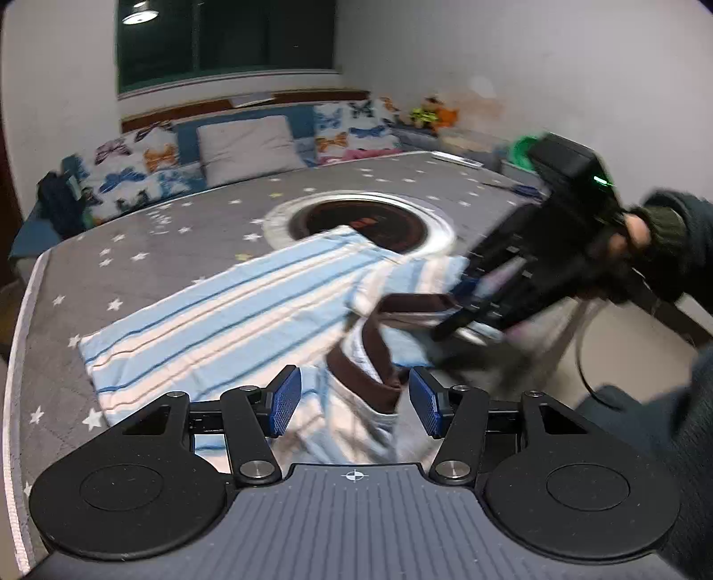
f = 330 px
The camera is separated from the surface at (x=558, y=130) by 1.5m.
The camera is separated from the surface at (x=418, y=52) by 2.0m.
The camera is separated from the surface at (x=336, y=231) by 0.5m.
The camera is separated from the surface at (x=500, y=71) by 1.6m.
